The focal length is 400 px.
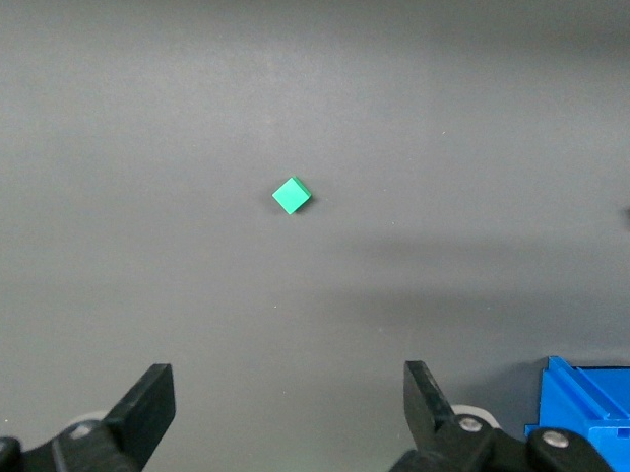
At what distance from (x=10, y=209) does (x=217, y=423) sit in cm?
46.3

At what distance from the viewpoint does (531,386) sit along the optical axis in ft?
1.911

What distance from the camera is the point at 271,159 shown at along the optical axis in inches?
21.26

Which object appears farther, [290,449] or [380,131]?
[290,449]

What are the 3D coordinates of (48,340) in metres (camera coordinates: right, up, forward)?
(-0.435, -0.171, 0.634)

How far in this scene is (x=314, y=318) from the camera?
1.925 feet

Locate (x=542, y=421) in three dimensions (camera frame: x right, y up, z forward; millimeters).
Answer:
(338, -277, 578)

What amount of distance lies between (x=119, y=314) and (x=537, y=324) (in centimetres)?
62.8

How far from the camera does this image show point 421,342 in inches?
22.90

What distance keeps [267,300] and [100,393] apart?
338 mm

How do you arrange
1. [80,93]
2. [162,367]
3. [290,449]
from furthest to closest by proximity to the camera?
1. [290,449]
2. [80,93]
3. [162,367]

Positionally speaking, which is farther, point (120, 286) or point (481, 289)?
point (120, 286)

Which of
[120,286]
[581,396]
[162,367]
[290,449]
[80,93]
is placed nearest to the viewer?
[162,367]

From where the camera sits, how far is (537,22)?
0.477 meters

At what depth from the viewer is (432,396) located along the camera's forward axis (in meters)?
0.121

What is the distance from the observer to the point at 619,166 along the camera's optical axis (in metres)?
0.505

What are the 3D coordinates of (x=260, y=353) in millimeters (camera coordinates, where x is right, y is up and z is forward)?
(-84, -183, 607)

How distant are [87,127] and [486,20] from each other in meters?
0.545

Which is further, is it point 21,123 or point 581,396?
point 21,123

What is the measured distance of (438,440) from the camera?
0.101m

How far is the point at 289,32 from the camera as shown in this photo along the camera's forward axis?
50.2 cm

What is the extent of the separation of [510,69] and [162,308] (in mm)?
588

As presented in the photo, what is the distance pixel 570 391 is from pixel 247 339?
44.8 centimetres
